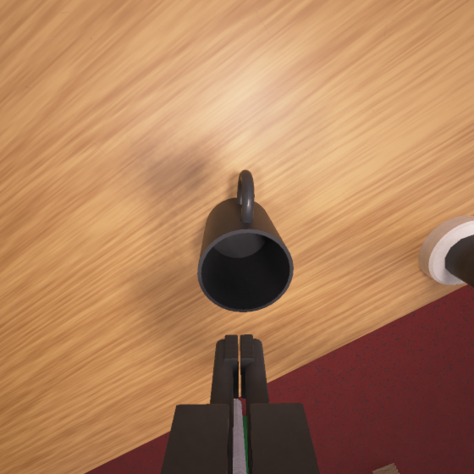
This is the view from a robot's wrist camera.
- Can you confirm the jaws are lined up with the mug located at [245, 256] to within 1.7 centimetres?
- no
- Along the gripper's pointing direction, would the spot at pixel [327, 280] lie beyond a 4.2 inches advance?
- yes
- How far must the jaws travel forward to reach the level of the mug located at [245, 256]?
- 17.1 centimetres
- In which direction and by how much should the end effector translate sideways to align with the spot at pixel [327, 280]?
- right 11.9 centimetres
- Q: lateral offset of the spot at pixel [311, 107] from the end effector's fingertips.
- right 7.2 centimetres
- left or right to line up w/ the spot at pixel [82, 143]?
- left
